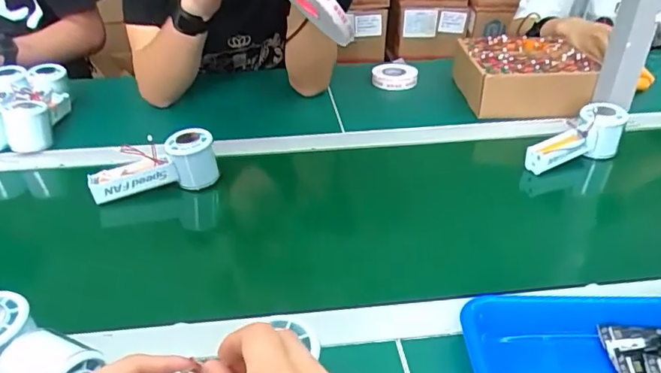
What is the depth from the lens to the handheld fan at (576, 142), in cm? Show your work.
Edge pixels: (527, 147), (626, 124)
Physical size across the line of sight ≈ 13.8 cm
Apparent size = √((626 - 527)² + (147 - 124)²) = 102 px
Focal length ≈ 530 px
Distance from the camera = focal length × physical size / apparent size = 530 × 13.8 / 102 = 71.7 cm
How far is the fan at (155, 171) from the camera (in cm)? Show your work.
Edge pixels: (87, 181), (216, 156)
Physical size across the line of sight ≈ 16.1 cm
Apparent size = √((216 - 87)² + (181 - 156)²) = 131 px
Distance from the camera = focal length × physical size / apparent size = 530 × 16.1 / 131 = 65.1 cm
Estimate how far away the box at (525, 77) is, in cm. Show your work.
Edge pixels: (452, 76), (598, 76)
Physical size across the line of sight ≈ 23.9 cm
Apparent size = 598 - 452 = 146 px
Distance from the camera = focal length × physical size / apparent size = 530 × 23.9 / 146 = 86.8 cm
